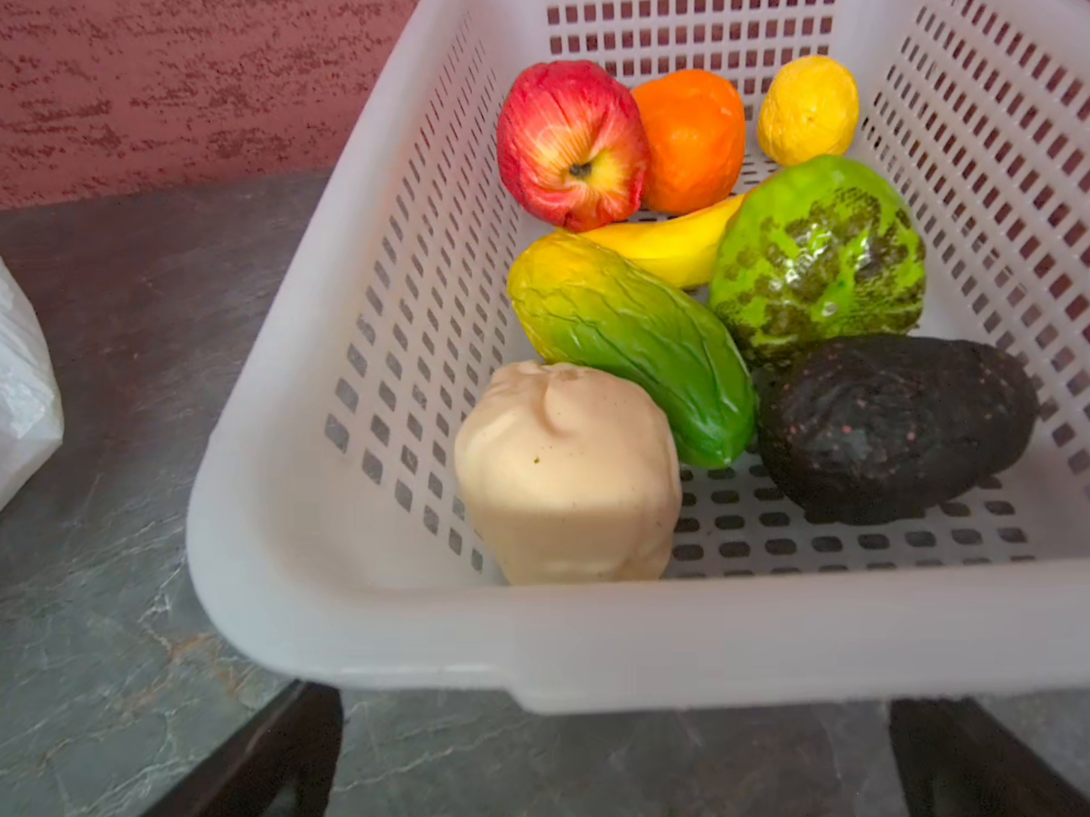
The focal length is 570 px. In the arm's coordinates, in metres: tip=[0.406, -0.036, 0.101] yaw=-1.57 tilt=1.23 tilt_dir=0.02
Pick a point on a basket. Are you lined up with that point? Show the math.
Basket: pixel (769, 655)
Going straight down, the gripper lands at: (610, 704)
Offset right in the picture ≈ 0.026 m
Offset up in the picture ≈ 0.003 m
Picture right, in the arm's axes = (cos(yaw), sin(yaw)) = (cos(-1.57), sin(-1.57)) = (0.001, -1.000)
Picture up, in the arm's axes = (-sin(yaw), cos(yaw)) = (1.000, 0.001)
Move = offset right · picture right + offset up · picture up = 0.026 · (0.001, -1.000) + 0.003 · (1.000, 0.001) = (0.003, -0.026) m
New position = tip + move = (0.406, -0.036) + (0.003, -0.026) = (0.409, -0.062) m
Distance to move = √(0.003² + (-0.026)²) = 0.026 m
Lined up (within 0.02 m)? 0.026 ≥ 0.02, so no
